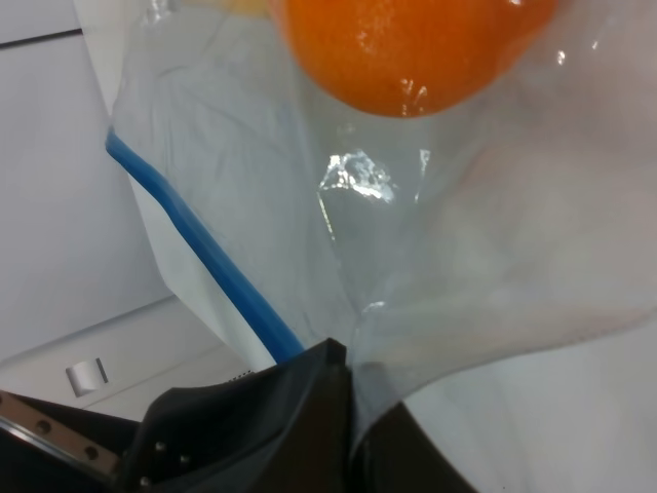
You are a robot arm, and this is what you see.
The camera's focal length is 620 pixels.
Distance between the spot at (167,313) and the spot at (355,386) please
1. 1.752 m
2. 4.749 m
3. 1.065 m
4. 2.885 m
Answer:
3.
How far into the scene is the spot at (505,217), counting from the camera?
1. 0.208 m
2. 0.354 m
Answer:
1.
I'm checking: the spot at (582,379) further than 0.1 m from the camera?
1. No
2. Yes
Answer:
2.
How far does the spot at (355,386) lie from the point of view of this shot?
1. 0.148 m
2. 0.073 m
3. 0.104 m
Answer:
3.
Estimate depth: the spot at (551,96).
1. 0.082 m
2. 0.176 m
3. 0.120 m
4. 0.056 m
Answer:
2.
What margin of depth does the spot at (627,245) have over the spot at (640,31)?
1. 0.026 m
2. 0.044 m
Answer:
1.
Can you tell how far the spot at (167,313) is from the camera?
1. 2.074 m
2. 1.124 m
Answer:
2.
